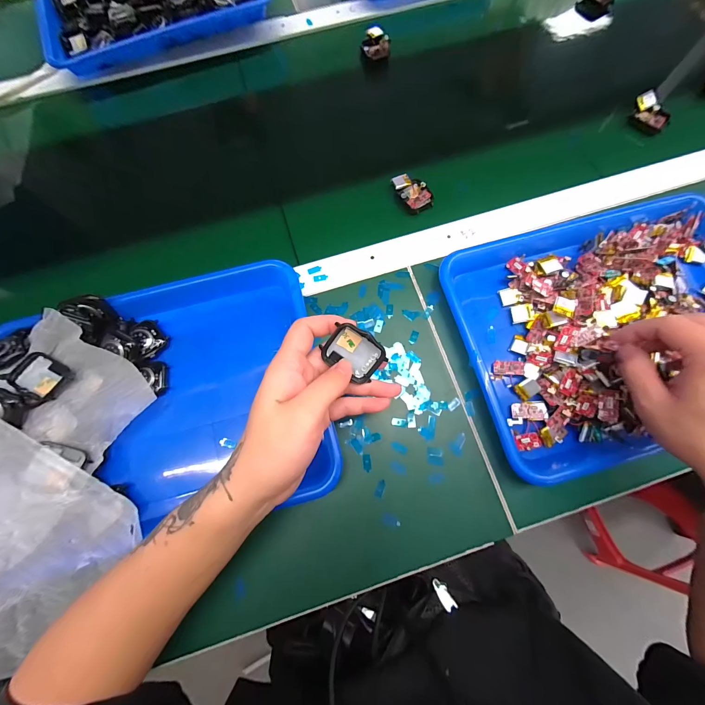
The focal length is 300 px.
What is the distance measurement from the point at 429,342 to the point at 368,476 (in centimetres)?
15.7

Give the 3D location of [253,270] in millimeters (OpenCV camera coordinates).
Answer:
(-106, -88, 323)

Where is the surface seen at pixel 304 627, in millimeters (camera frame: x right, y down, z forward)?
(-58, 335, 366)

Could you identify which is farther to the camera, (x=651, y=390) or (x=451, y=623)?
(x=451, y=623)

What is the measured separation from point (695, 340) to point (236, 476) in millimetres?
325

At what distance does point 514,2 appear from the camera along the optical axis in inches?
32.17

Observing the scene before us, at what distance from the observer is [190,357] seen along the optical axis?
1.124 ft

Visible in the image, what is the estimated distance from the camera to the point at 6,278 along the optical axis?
578mm

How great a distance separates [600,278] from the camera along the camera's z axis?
0.330 metres

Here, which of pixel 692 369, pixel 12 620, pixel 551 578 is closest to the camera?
pixel 692 369

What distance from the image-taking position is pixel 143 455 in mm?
311

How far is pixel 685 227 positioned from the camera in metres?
0.345

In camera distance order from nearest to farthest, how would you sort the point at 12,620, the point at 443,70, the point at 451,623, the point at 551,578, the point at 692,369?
the point at 692,369 < the point at 12,620 < the point at 451,623 < the point at 443,70 < the point at 551,578

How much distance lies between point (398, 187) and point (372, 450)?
0.317 m

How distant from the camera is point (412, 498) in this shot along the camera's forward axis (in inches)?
11.72

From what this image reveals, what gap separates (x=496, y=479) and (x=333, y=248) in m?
0.339

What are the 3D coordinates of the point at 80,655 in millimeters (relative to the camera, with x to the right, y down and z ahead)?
(-180, 201, 199)

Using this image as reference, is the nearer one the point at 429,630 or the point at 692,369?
the point at 692,369

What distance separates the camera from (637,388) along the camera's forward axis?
23.9 centimetres

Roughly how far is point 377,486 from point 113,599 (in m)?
0.211

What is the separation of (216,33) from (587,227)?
579mm

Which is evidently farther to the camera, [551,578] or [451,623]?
[551,578]

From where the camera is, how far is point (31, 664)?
0.656ft
